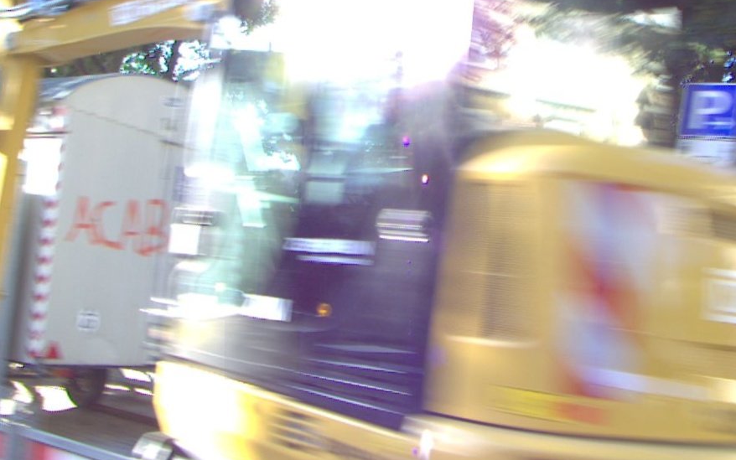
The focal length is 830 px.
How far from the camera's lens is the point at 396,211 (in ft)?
7.25

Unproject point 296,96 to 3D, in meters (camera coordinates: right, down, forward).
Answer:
(-0.21, -0.38, 2.51)

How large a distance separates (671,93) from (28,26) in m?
3.82

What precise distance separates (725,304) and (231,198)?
171cm

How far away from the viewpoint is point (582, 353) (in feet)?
6.24

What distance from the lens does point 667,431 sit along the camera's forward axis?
1991mm

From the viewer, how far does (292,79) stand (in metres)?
2.59

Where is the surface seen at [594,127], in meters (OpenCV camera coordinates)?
(0.60, -0.26, 2.20)

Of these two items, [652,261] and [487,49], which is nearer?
[652,261]

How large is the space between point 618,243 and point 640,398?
0.36 meters

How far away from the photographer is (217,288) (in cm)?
279

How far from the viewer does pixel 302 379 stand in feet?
7.91

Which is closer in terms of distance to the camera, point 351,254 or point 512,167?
point 512,167

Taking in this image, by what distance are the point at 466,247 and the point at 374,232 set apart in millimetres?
313

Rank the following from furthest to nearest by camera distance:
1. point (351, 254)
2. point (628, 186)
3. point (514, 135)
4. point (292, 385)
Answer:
point (292, 385) → point (351, 254) → point (514, 135) → point (628, 186)

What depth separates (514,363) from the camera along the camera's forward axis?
198cm

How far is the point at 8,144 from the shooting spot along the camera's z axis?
4.90 m

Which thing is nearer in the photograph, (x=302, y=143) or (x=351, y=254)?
(x=351, y=254)

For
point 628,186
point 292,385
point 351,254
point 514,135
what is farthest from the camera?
point 292,385

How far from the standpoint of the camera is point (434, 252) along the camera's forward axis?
6.77 feet

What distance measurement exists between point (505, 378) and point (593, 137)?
2.17 ft

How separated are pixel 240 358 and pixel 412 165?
0.89 m

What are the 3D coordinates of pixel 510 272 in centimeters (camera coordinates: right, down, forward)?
(36, 10, 207)
